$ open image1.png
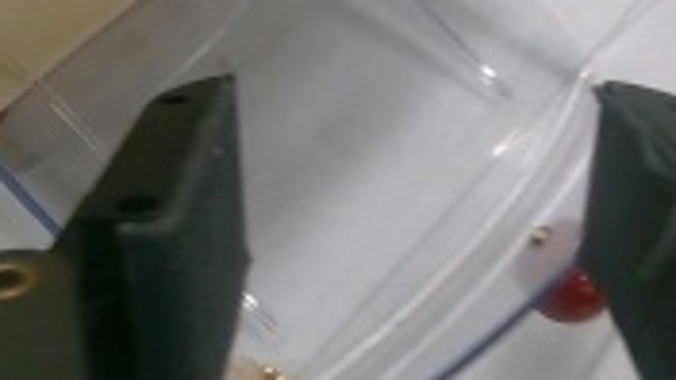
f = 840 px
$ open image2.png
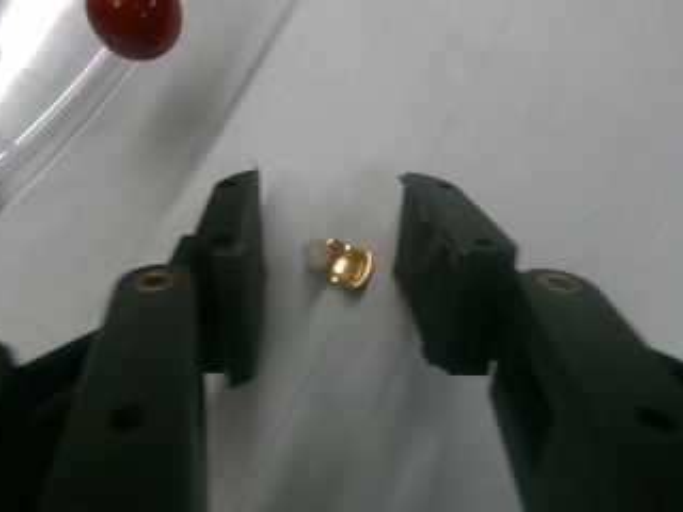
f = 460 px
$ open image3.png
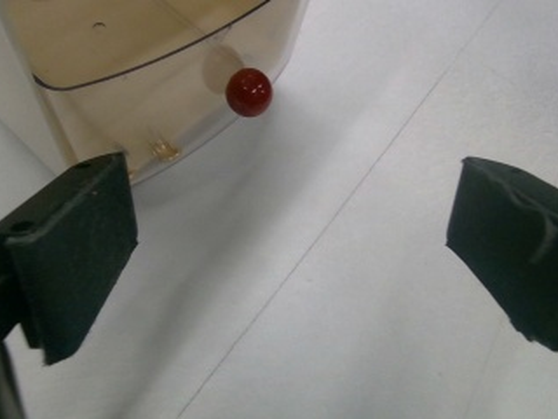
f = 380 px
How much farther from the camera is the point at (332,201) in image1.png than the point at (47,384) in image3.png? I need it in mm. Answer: 48
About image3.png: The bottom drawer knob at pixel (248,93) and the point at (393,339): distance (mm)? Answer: 118
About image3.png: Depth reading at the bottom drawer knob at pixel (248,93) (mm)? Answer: 132
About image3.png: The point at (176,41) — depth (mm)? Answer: 188
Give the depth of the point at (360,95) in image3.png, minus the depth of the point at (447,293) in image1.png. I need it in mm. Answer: 55
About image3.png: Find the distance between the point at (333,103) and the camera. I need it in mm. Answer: 216
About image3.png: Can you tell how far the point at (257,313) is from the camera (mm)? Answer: 156
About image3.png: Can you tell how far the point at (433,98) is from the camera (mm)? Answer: 237
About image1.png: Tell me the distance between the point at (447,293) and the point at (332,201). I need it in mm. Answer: 31
